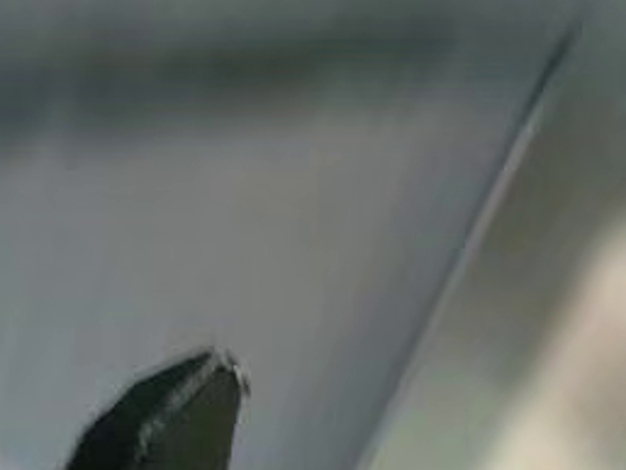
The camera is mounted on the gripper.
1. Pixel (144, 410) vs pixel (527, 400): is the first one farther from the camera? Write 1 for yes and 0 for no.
0
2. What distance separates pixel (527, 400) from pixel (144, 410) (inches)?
Looks like 24.1 in.
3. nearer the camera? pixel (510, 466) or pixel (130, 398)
Pixel (130, 398) is closer.
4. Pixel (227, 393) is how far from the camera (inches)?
The camera is 4.4 in from pixel (227, 393).
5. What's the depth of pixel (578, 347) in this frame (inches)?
Its depth is about 26.0 in.
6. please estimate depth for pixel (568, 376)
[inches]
26.2 in or so.
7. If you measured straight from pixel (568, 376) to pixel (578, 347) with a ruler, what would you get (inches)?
I'd say 0.9 in.
